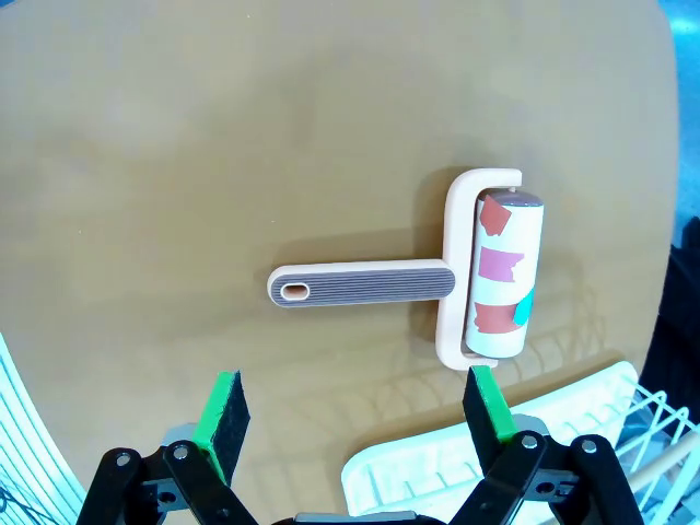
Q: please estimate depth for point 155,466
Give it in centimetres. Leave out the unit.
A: 8.8
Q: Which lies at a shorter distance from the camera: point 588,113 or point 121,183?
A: point 121,183
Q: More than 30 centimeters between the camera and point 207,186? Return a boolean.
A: False
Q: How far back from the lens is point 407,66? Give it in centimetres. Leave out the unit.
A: 21.4
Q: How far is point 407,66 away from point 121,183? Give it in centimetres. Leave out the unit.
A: 18.3
